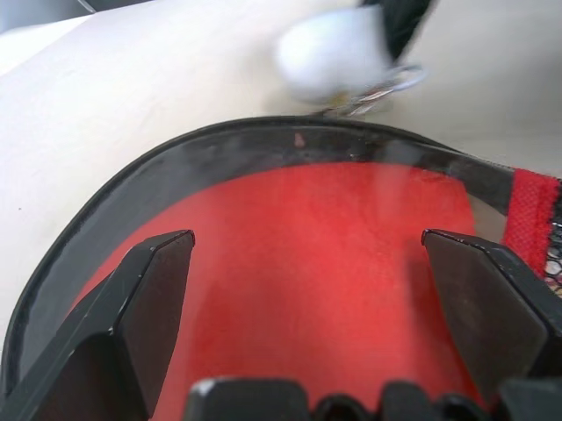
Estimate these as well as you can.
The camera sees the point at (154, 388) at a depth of 6.9 cm.
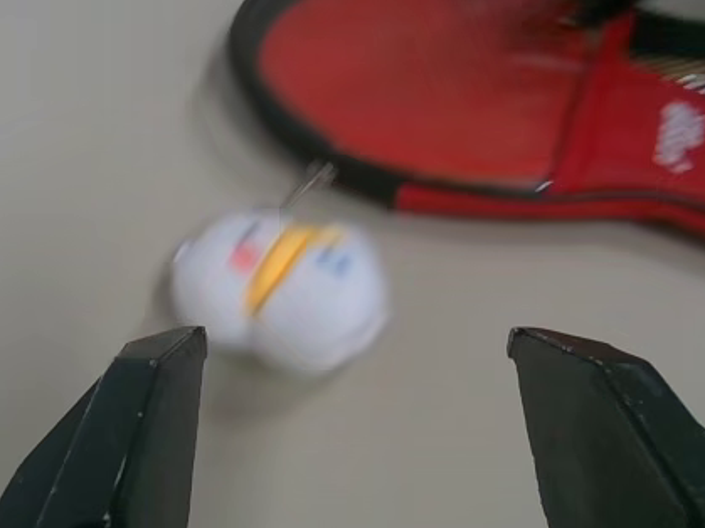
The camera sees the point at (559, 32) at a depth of 29.9 cm.
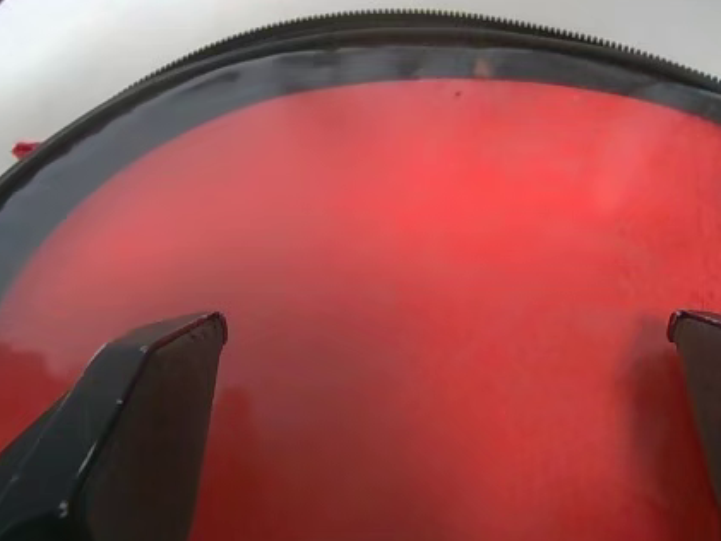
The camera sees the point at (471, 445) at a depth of 10.0 cm.
